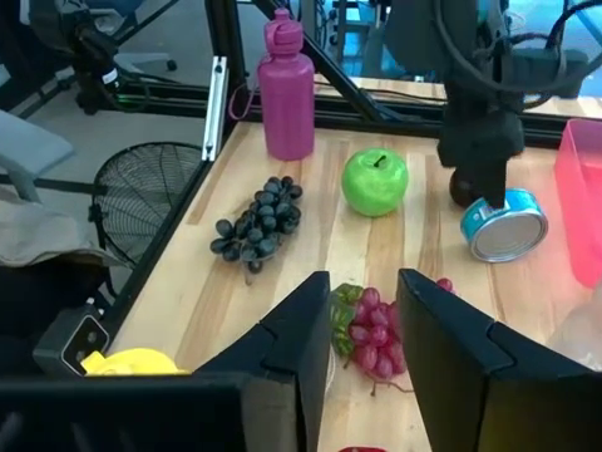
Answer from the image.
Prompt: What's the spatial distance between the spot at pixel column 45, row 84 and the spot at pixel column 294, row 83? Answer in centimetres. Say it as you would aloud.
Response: Two hundred forty-eight centimetres.

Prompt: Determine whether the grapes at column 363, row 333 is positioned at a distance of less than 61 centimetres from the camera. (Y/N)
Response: Y.

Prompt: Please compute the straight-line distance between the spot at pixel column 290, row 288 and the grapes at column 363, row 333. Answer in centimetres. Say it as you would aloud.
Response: Eleven centimetres.

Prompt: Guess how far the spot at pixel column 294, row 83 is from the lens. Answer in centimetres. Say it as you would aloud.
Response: Fifty-one centimetres.

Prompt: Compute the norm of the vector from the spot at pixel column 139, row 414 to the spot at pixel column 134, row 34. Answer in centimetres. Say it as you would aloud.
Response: Three hundred forty-four centimetres.

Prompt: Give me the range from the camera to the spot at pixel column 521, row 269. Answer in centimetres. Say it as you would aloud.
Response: Forty-four centimetres.

